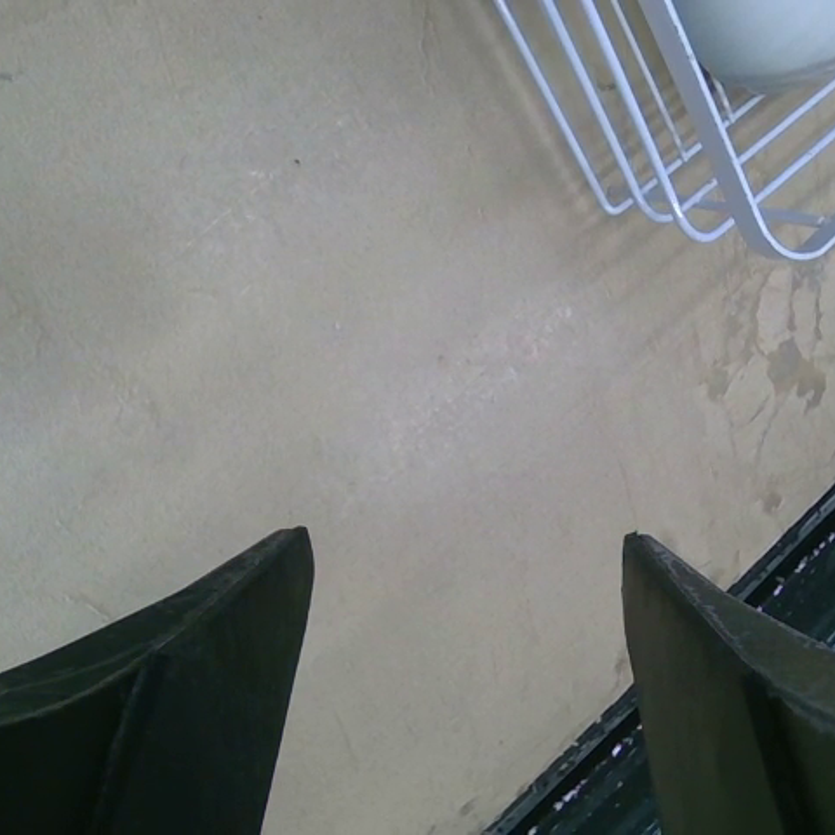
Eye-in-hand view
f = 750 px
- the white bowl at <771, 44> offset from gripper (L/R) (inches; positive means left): -4.2
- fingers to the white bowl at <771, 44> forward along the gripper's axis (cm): 21.0
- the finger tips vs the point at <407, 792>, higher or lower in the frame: higher
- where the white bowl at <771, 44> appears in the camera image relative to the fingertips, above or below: above
